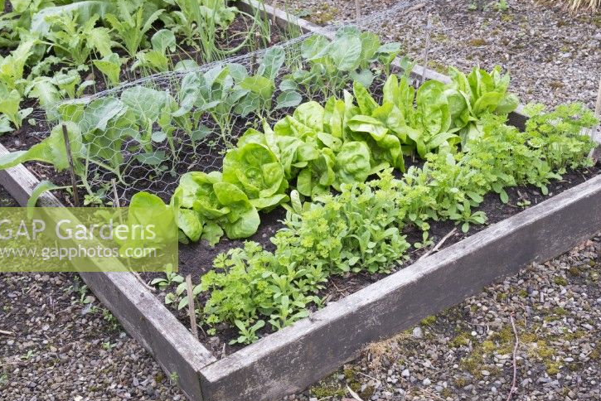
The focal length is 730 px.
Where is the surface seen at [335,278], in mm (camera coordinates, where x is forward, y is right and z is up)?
(2773, 133, -298)

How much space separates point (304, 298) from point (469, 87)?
1488 millimetres

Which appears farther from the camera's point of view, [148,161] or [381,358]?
[148,161]

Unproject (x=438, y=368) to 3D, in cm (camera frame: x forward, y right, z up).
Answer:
(262, 50, -60)

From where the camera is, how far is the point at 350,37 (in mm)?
3750

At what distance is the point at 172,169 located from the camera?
3385 millimetres

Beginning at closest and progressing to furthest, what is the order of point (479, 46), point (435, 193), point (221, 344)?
1. point (221, 344)
2. point (435, 193)
3. point (479, 46)

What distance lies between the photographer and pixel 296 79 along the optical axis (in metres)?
3.81

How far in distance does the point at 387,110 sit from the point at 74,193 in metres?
1.42

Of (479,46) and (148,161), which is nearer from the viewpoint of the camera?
(148,161)

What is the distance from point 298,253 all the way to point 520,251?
0.94m

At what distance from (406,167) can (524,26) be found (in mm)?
2192

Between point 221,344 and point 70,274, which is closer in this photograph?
point 221,344

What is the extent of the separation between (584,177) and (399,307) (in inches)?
47.0

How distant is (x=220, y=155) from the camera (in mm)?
3502

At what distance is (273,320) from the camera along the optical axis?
2.56 meters

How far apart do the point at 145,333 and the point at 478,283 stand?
130cm

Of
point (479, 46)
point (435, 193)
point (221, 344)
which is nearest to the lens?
point (221, 344)

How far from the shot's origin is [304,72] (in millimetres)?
3761

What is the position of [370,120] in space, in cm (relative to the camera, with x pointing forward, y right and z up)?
(322, 31, 36)

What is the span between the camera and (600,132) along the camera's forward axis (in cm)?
368

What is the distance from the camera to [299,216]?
2.88 meters

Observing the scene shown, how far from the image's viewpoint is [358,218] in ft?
9.10
